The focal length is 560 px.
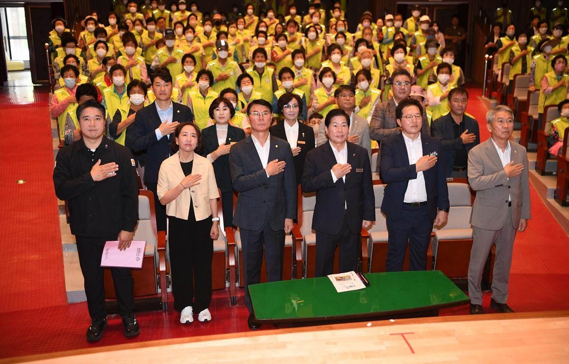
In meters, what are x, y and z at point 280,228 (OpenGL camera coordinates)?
(-0.03, -0.34, -4.09)

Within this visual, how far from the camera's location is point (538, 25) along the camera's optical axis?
40.6ft

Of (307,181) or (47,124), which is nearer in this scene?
(307,181)

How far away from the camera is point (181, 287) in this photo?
4.09m

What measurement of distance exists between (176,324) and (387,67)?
6067mm

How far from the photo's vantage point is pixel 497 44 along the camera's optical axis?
1120 cm

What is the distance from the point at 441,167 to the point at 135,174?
223 centimetres

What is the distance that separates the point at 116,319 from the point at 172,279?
558mm

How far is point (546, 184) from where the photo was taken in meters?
6.68

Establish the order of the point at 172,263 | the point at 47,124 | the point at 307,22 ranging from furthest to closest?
the point at 307,22 > the point at 47,124 > the point at 172,263

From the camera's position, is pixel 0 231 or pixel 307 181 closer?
pixel 307 181

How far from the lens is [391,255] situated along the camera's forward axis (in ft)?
14.2

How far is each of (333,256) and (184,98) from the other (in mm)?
3573

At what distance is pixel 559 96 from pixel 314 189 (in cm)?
526

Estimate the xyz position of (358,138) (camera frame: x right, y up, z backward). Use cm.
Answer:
(66, 39, -497)

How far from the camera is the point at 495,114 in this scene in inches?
160

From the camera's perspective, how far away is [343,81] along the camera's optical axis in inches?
314

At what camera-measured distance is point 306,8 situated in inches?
621

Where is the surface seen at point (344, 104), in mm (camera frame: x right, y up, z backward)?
(549, 700, -5059)

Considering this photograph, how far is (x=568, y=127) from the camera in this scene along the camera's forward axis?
637cm

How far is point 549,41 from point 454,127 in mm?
4835

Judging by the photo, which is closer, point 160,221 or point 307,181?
point 307,181

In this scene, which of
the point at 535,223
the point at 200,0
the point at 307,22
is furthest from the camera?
the point at 200,0
